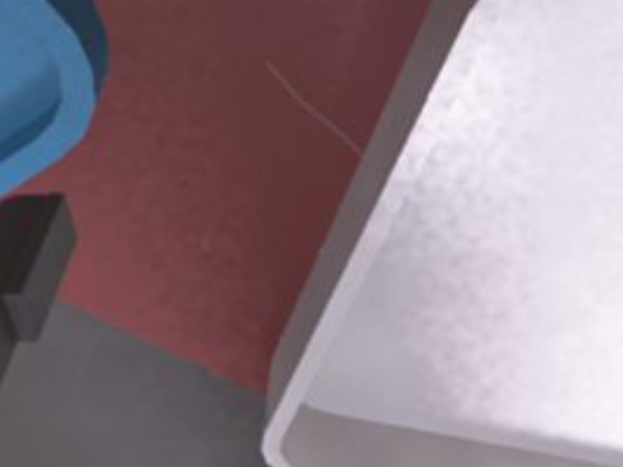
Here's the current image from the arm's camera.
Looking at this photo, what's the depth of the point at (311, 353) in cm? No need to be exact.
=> It's roughly 24 cm from the lens.
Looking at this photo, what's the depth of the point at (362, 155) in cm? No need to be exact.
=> It's roughly 22 cm from the lens.
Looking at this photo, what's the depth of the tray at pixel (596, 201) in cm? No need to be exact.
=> It's roughly 23 cm from the lens.
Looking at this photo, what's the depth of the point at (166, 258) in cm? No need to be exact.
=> It's roughly 26 cm from the lens.
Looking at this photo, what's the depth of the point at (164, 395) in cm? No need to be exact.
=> It's roughly 31 cm from the lens.
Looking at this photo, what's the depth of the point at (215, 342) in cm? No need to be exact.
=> It's roughly 29 cm from the lens.
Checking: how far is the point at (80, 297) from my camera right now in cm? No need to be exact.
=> It's 27 cm away.
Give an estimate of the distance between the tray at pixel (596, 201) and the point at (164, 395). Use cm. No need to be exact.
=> Somewhere around 16 cm.
